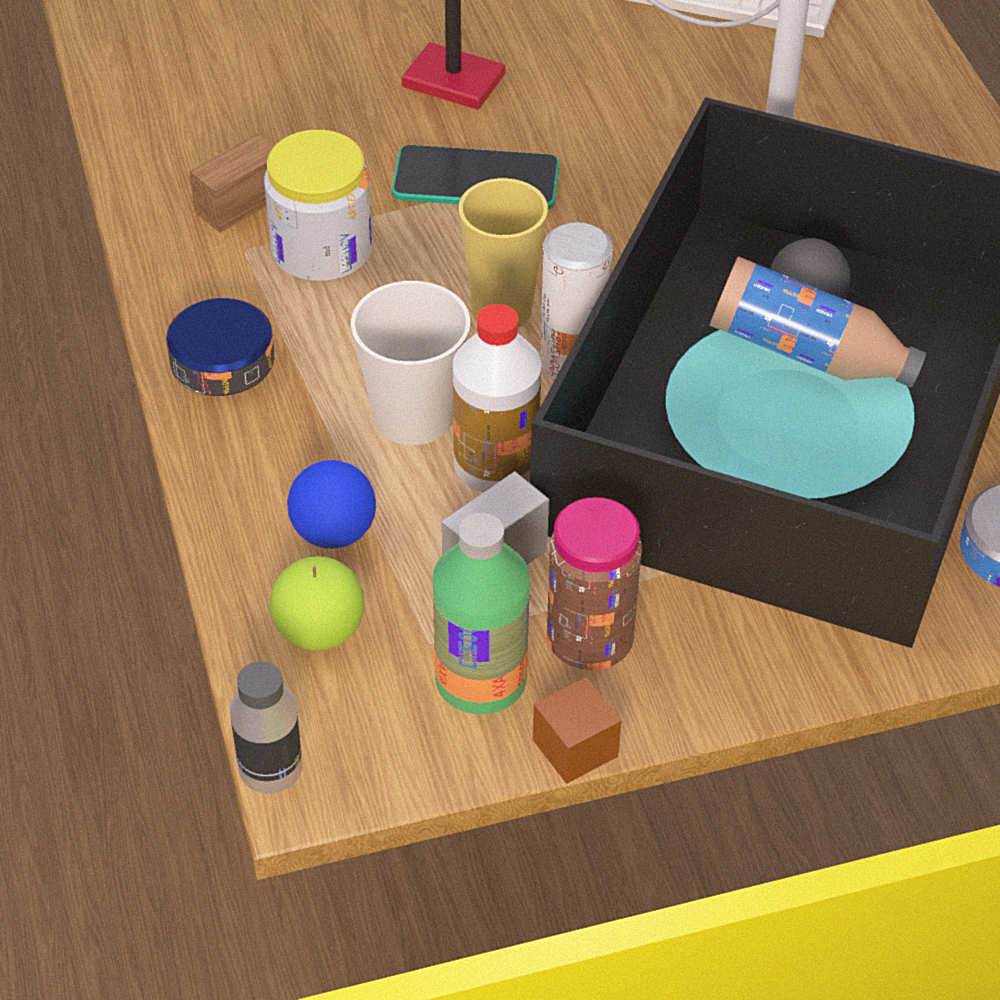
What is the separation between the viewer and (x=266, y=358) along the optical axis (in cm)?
176.9

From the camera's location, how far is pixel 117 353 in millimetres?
3131

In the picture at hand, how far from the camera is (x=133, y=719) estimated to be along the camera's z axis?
271.6 cm

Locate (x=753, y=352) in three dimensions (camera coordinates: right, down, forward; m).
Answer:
(0.206, -0.120, 1.789)

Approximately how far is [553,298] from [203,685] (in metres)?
1.18

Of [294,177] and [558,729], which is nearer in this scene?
[558,729]

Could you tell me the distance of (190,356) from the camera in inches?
68.97

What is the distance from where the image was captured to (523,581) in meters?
1.50

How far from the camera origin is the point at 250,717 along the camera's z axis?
146.7cm

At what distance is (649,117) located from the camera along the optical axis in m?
2.00

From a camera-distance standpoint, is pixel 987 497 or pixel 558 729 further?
pixel 987 497

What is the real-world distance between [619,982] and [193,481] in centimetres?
57.6

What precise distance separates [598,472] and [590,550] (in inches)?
4.41

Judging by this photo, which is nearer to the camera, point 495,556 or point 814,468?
point 495,556

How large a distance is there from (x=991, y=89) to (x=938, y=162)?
6.044 ft

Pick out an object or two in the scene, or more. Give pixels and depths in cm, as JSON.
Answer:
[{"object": "ball", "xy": [331, 504], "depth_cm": 162.0}, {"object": "jar", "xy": [593, 583], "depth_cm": 151.3}]

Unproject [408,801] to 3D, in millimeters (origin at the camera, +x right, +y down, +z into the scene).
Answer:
(-63, 208, 1521)

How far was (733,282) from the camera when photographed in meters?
1.73
